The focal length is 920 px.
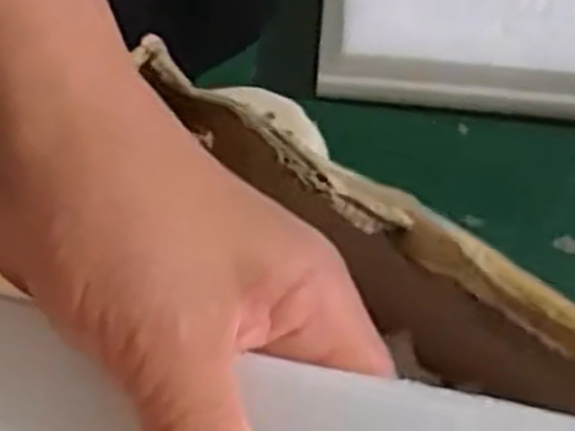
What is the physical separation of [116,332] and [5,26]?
2.99 inches

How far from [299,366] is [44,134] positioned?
3.25 inches

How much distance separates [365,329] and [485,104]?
1.867 ft

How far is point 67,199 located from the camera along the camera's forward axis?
0.667ft

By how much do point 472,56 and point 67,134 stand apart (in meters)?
0.580

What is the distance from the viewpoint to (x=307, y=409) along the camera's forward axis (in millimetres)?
227

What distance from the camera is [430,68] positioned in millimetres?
751

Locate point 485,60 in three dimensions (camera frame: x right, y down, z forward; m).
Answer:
(0.157, -0.125, 0.743)

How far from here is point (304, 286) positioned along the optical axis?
229mm

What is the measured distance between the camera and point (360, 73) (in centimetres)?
76.0

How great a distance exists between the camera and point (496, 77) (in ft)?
2.470

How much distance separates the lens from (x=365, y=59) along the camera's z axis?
2.460 ft

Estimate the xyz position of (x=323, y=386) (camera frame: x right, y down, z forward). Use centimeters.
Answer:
(0.8, 4.1, 22.7)

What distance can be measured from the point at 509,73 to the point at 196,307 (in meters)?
0.594

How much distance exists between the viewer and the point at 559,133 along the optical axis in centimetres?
79.4

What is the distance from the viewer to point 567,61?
0.746m

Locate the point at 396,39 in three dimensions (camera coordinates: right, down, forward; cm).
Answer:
(8.8, -14.4, 74.9)

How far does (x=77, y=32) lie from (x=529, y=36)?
593 millimetres
